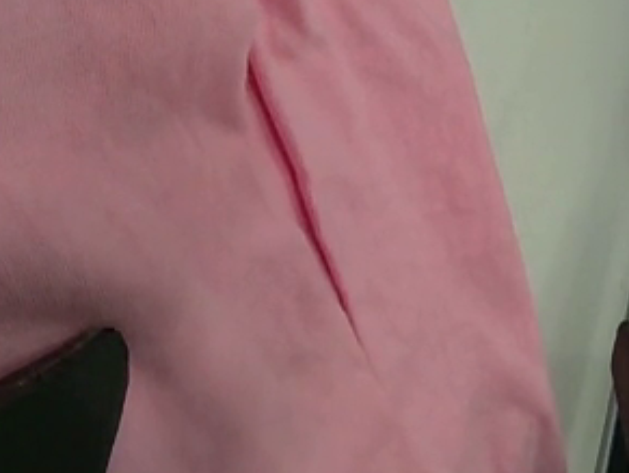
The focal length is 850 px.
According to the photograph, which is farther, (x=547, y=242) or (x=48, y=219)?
(x=547, y=242)

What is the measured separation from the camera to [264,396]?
0.179 metres

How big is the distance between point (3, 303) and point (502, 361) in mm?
240

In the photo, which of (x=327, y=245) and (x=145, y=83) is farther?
(x=327, y=245)

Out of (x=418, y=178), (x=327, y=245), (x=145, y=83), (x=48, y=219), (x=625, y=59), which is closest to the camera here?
(x=48, y=219)

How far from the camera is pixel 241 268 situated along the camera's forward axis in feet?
0.566

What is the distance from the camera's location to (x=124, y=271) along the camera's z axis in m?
0.140

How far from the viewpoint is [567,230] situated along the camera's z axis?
455mm

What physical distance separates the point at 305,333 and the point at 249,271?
2.7cm

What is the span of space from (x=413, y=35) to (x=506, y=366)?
14.4 cm

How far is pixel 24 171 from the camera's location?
0.404 ft

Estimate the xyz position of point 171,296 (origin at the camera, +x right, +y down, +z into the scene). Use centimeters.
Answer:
(-2.4, 1.0, 15.1)

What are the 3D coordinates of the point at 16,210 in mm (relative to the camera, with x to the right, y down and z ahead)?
(-40, -4, 120)

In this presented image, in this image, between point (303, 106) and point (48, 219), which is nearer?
point (48, 219)

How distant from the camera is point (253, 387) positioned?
0.175 m

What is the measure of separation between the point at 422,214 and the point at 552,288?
0.183 m

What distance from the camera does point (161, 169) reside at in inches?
5.94

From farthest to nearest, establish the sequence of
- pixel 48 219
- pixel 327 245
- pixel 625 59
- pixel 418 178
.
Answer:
pixel 625 59
pixel 418 178
pixel 327 245
pixel 48 219

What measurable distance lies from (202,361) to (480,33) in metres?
0.218

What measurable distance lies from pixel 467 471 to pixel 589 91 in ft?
0.967

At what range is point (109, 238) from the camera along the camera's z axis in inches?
5.41

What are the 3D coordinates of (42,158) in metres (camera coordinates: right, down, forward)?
(-0.039, -0.011, 0.127)

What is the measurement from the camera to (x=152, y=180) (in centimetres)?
14.9
